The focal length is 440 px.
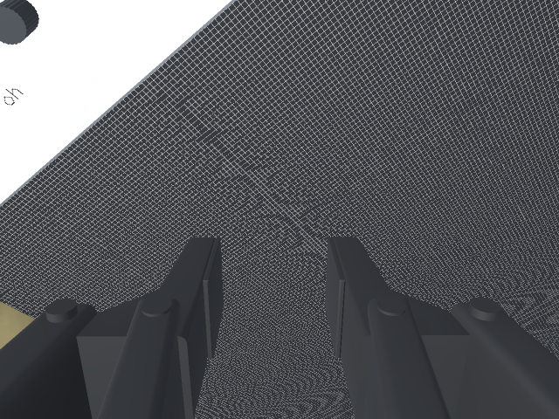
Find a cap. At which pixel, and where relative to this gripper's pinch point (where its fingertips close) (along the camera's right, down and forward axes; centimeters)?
(17,21), offset (-13.5, -11.3, 12.4)

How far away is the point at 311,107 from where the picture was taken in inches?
40.49

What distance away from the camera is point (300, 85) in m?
0.99

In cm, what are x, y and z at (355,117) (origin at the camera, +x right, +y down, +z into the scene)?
(18.1, -22.0, 105.9)

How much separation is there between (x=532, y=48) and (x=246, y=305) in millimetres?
1040

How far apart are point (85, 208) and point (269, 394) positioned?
1.06 meters

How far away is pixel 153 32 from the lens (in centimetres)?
26.3

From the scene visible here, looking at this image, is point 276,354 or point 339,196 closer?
point 339,196

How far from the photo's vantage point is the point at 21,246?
3.785ft

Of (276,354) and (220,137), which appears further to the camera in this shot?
(276,354)

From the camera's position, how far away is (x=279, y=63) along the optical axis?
0.96 meters

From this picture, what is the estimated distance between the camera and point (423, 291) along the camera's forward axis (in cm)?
148.3

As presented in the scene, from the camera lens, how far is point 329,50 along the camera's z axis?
0.95 meters

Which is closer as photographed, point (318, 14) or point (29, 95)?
point (29, 95)

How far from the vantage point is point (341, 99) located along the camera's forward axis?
3.369ft

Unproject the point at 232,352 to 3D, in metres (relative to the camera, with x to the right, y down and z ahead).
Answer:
(-0.163, 0.498, 1.543)

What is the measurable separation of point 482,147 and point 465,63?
253mm

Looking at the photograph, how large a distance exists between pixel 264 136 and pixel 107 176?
0.39 meters
